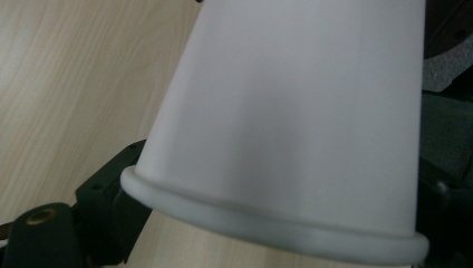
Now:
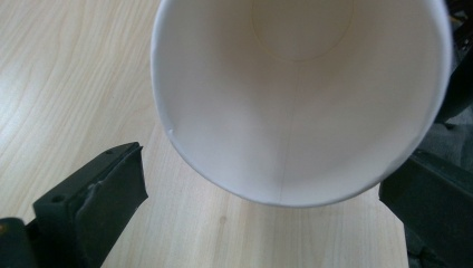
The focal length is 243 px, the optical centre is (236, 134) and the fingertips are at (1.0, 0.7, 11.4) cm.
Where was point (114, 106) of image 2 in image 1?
[111, 63]
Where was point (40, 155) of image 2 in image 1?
[34, 113]
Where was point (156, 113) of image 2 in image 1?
[157, 74]
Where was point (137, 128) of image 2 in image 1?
[136, 89]
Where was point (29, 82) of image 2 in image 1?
[19, 29]
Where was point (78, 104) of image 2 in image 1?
[73, 58]
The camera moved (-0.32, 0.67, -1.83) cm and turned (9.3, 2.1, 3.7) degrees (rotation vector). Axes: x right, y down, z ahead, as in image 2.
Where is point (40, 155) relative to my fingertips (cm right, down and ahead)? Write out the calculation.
Same point in image 1: (34, 113)
Lens distortion: small
Corrected for the turn = (34, 113) rotated by (-9.3, -2.1, -3.7) degrees = (18, 166)
Disparity in x = 18 - 40 = -22 px
Pixels from centre = 18 - 236 = -218 px
Depth = (focal length · move right - pixels from centre · move ahead) / disparity = (243 · (-0.32) - (-218) · (-1.83)) / (-22) = (-77.76 - 398.94) / (-22) = -476.7 / (-22) = 21.7 cm
Right of the camera ≈ -17.7 cm
Down from the camera ≈ 1.9 cm
From the fingertips = (right, down, depth) - fingertips = (-17.7, 1.9, 21.7) - (1.0, 0.7, 11.4) = (-18.7, 1.2, 10.3) cm
If I closed now, would that point be between the fingertips? no
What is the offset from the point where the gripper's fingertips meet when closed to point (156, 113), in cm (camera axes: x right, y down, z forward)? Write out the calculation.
Same point in image 1: (157, 74)
Lens distortion: small
Corrected for the turn = (157, 74) rotated by (-9.3, -2.1, -3.7) degrees = (147, 119)
Disparity in x = 147 - 156 = -9 px, too small to triangulate
Depth ≈ 23.9 cm
Right of the camera = (x - centre x) · depth / focal length = (156 - 236) · 23.9 / 243 = -7.9 cm
Down from the camera = (y - centre y) · depth / focal length = (113 - 134) · 23.9 / 243 = -2.1 cm
From the fingertips = (right, down, depth) - fingertips = (-7.9, -2.1, 23.9) - (1.0, 0.7, 11.4) = (-8.9, -2.8, 12.5) cm
If I closed now, would that point be between the fingertips? no
